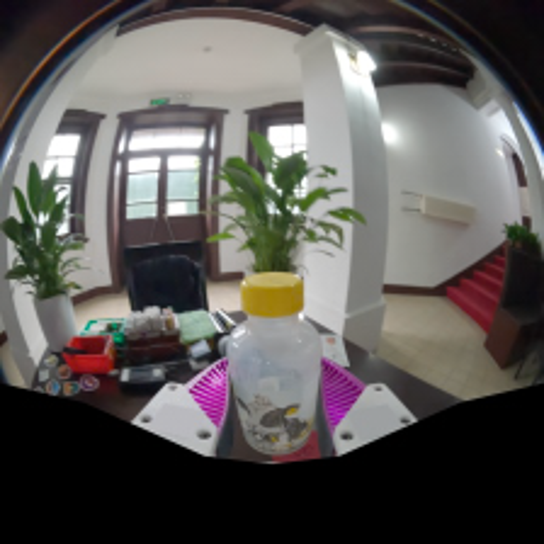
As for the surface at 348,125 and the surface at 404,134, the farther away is the surface at 404,134.
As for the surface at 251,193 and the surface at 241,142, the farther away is the surface at 241,142.
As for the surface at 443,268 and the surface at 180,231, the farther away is the surface at 180,231.
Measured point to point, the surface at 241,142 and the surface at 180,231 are 1.83 meters apart.
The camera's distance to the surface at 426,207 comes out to 2.42 meters.
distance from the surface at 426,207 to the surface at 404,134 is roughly 1.25 meters
